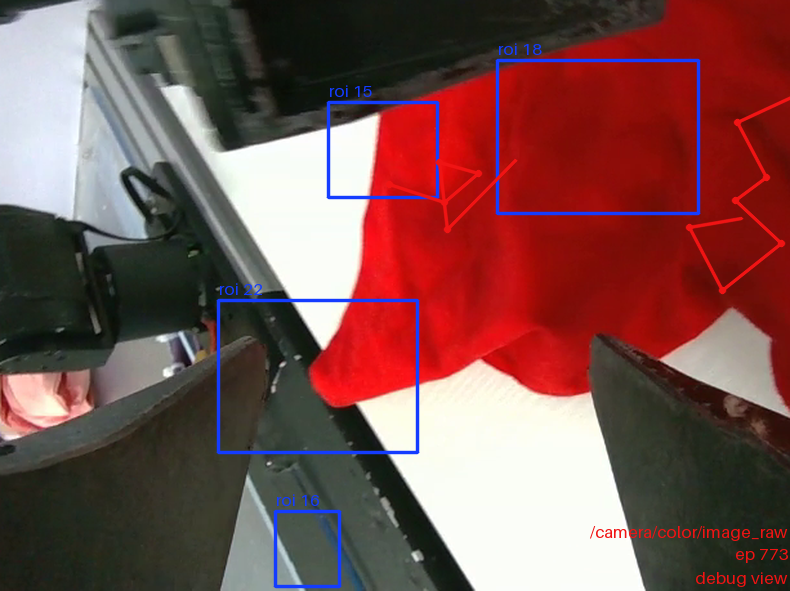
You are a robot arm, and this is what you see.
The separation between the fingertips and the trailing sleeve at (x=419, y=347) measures 3 in.
